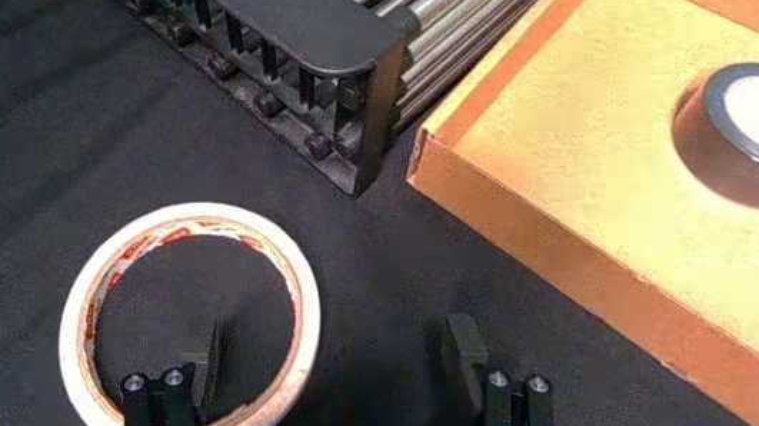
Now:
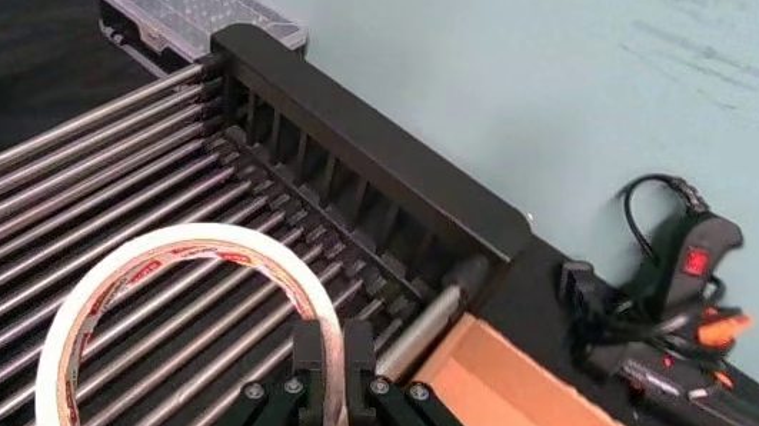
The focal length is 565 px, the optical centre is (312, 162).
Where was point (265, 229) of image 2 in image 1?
out of view
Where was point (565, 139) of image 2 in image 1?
out of view
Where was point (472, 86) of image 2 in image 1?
out of view
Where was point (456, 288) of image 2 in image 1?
out of view
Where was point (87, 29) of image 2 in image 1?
out of view
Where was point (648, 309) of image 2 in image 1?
out of view
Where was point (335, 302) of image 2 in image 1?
out of view
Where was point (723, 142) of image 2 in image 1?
out of view
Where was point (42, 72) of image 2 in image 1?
out of view
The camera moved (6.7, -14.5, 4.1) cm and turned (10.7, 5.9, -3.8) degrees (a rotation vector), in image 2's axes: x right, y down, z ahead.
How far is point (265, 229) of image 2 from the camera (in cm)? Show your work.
In image 1: out of view, so can't triangulate
Estimated depth: about 34.1 cm
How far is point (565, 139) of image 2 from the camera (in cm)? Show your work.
In image 1: out of view, so can't triangulate
Estimated depth: about 33.0 cm
